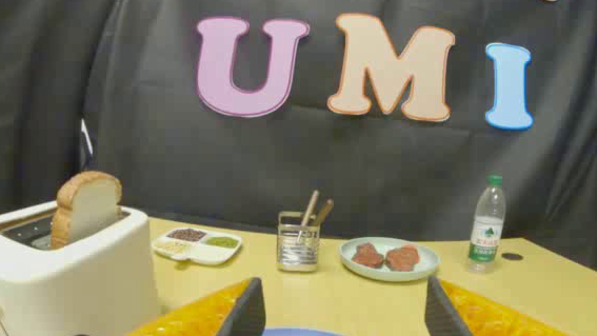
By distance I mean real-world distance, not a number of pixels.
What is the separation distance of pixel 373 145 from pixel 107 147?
30.25 inches

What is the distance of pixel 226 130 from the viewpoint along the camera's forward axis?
0.92m

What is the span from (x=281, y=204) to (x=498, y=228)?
564mm

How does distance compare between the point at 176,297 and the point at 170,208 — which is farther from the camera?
the point at 170,208

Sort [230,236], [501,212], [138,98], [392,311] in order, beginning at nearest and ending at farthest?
[392,311] < [501,212] < [230,236] < [138,98]

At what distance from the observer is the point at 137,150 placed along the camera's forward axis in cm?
91.0

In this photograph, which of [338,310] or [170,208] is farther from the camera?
[170,208]

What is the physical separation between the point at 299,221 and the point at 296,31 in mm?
600

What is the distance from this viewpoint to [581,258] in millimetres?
902

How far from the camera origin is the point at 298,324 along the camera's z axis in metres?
0.42

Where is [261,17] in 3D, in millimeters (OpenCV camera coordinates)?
(-121, -482, 890)

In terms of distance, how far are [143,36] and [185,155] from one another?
0.42m

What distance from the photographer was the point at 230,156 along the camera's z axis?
3.036 ft

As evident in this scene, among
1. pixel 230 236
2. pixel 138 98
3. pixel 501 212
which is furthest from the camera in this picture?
pixel 138 98

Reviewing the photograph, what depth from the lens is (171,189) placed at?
924 mm

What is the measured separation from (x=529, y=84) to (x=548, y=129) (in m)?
0.19

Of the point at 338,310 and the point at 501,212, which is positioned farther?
the point at 501,212

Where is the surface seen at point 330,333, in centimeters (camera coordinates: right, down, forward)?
(2.7, 21.1, 34.2)

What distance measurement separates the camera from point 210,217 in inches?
36.85

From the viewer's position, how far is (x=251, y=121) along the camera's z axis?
92.0 cm

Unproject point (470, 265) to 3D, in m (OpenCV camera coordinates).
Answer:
(0.333, 0.232, 0.604)

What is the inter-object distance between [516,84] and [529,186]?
390mm

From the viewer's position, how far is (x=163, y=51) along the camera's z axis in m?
0.89
